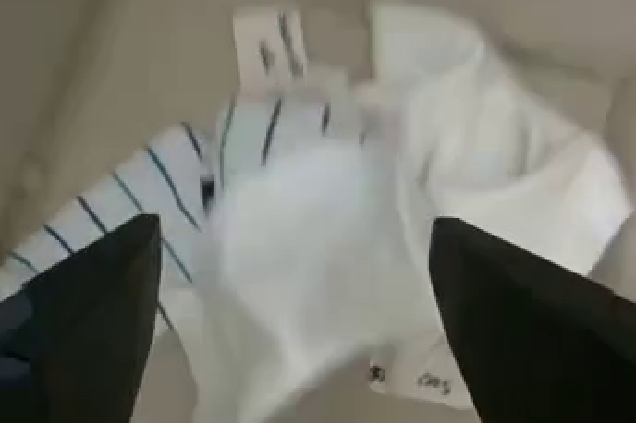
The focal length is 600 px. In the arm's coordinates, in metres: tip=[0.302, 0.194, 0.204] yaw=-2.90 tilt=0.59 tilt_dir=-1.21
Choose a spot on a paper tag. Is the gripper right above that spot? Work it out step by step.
Paper tag: pixel (267, 26)
Where the gripper would land: (296, 263)
Error right in the image ≈ -0.013 m
Error up in the image ≈ 0.120 m
Image right, in the arm's axes = (cos(yaw), sin(yaw)) = (cos(-2.90), sin(-2.90)) = (-0.971, -0.239)
Image up, in the arm's axes = (-sin(yaw), cos(yaw)) = (0.239, -0.971)
Move = error right × image right + error up × image up = -0.013 × (-0.971, -0.239) + 0.120 × (0.239, -0.971) = (0.041, -0.113) m
Target = tip + move = (0.302, 0.194) + (0.041, -0.113) = (0.343, 0.081) m
Length of the move = √(0.041² + (-0.113)²) = 0.120 m
Lined up (within 0.02 m)? 0.120 ≥ 0.02, so no
